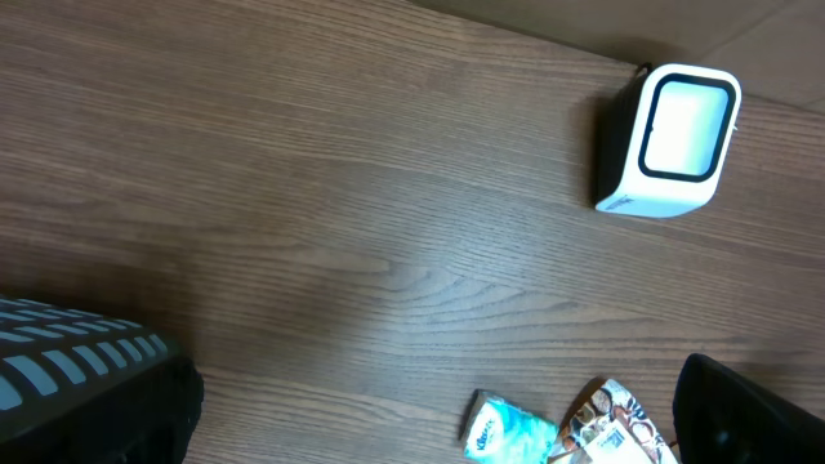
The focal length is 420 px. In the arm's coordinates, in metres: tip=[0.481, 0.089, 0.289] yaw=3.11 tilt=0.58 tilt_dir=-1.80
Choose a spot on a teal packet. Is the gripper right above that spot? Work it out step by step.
Teal packet: at (508, 437)
Going straight down, the gripper lands at: (371, 304)
Error right in the image: about 0.119 m
Error up in the image: about -0.111 m
Image right, in the arm's axes = (cos(yaw), sin(yaw)) = (cos(3.11), sin(3.11)) = (-1.000, 0.032)
Image up, in the arm's axes = (-sin(yaw), cos(yaw)) = (-0.032, -1.000)
Move = error right * image right + error up * image up = 0.119 * (-1.000, 0.032) + (-0.111) * (-0.032, -1.000) = (-0.115, 0.115) m
New position = tip + move = (0.481, 0.089) + (-0.115, 0.115) = (0.366, 0.204) m
Distance to move = sqrt((-0.115)^2 + 0.115^2) = 0.163 m
Lined up (within 0.02 m)? 0.163 >= 0.02, so no
